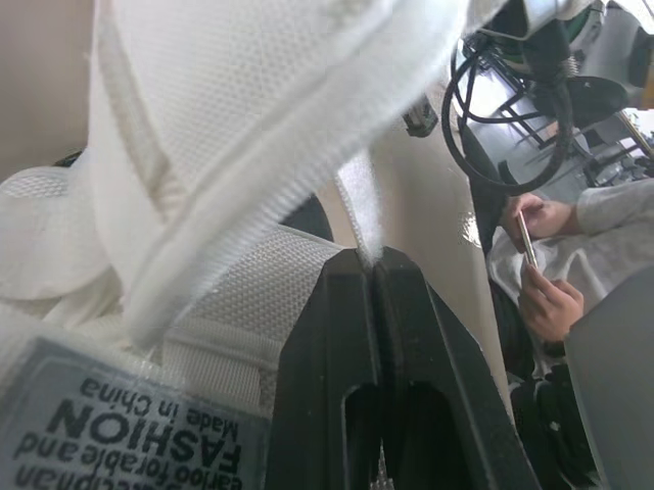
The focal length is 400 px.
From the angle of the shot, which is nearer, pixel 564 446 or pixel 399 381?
pixel 399 381

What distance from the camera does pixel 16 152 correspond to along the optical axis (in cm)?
12.6

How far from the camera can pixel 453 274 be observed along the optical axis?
26.5cm

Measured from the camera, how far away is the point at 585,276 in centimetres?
80.9

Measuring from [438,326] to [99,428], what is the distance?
0.057 meters

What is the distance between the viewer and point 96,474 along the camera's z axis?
6.2 centimetres

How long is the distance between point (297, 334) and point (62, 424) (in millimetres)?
39

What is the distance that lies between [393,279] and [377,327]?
1.0 cm

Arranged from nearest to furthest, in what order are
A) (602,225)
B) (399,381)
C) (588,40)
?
(399,381), (588,40), (602,225)

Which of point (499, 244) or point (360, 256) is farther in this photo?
point (499, 244)

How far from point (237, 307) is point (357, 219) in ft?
0.121

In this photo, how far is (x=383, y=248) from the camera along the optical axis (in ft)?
0.285

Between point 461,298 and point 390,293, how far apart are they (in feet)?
0.654

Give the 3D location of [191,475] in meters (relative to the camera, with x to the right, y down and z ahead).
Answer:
(-0.024, 0.040, 0.069)

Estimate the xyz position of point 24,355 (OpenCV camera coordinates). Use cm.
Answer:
(-4.8, 1.8, 6.3)

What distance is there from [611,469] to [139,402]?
0.935ft

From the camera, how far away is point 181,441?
71 millimetres

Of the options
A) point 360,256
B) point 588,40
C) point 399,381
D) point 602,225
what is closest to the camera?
point 399,381

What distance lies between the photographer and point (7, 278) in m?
0.080

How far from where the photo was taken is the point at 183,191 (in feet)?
0.211

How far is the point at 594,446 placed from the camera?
0.826ft

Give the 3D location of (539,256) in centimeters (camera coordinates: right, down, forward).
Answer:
(45.5, 2.6, 86.8)

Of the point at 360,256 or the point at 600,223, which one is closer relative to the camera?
the point at 360,256
